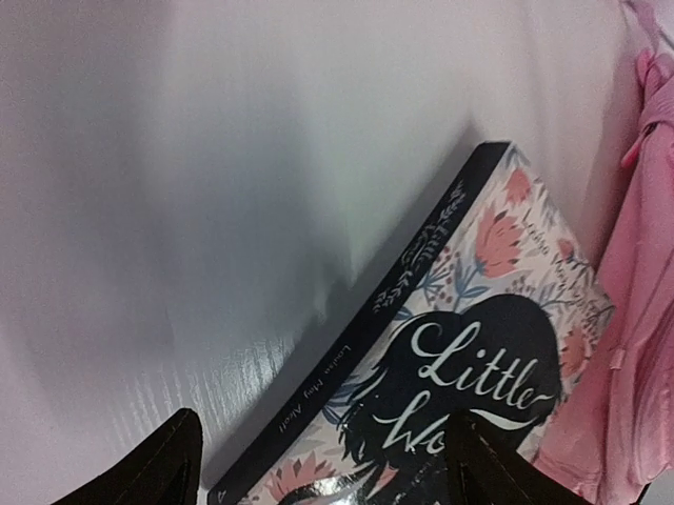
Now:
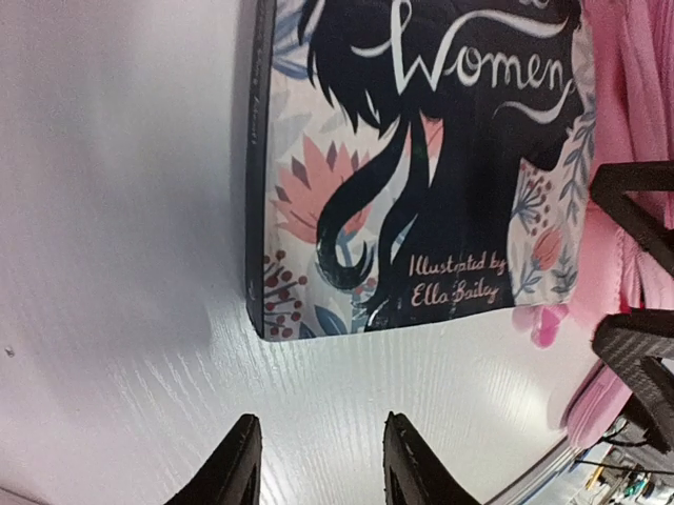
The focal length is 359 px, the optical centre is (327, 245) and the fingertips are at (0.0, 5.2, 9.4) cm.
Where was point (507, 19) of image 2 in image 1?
[488, 415]
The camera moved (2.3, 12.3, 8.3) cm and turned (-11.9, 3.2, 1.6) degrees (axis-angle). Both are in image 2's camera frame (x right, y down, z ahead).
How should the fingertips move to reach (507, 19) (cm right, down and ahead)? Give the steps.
In image 1: (488, 415)
Lens distortion: too large to triangulate
Depth by eye ≈ 9.2 cm
Right of the camera ≈ 5.9 cm
Down from the camera ≈ -7.5 cm
Offset = (right, down, depth) − fingertips = (5.9, -7.5, 9.2) − (0.0, 5.2, 9.4) = (5.9, -12.7, -0.2) cm
Is that point where the fingertips would close? no
